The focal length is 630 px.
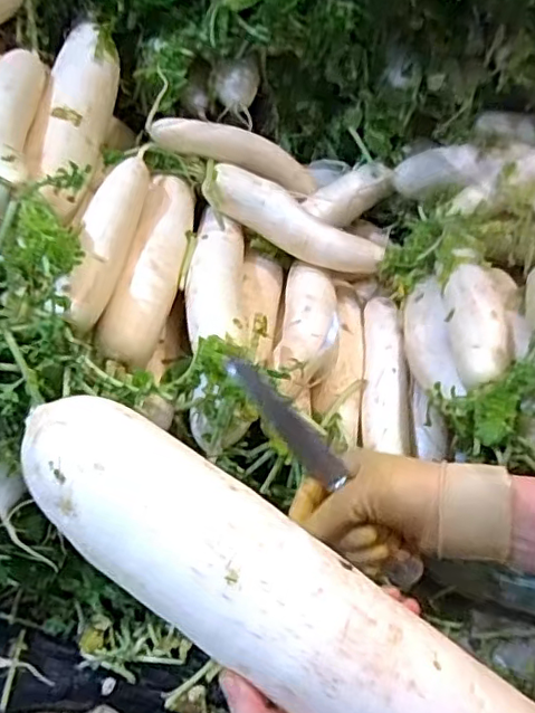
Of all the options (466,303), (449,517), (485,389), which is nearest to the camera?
(449,517)

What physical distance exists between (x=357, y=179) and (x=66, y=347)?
1.671ft

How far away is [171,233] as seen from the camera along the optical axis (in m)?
0.761

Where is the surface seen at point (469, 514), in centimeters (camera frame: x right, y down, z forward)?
(12.9, 10.1, 40.2)

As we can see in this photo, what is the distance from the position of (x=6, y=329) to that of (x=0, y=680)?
52.8 centimetres

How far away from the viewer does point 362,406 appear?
77.9 centimetres

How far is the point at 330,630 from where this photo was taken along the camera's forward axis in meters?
0.309

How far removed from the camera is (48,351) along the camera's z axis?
1.955ft

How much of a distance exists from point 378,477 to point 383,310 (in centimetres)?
47.3

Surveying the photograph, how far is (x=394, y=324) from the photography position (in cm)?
82.1

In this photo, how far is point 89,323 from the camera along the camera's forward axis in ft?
2.055

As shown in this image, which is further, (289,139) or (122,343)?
(289,139)

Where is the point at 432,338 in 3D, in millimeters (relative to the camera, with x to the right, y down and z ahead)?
(198, -22, 754)

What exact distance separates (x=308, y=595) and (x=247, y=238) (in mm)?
609

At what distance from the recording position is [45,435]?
1.086ft

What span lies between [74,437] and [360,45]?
29.10 inches

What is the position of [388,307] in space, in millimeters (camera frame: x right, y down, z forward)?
(163, -65, 848)

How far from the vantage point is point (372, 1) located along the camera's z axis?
84.2 cm

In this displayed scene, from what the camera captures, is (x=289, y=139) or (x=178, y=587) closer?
(x=178, y=587)

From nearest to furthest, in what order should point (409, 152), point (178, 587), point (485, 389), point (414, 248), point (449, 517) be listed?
point (178, 587) → point (449, 517) → point (485, 389) → point (414, 248) → point (409, 152)

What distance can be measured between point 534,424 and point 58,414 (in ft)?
1.601

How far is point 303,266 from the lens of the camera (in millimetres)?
847
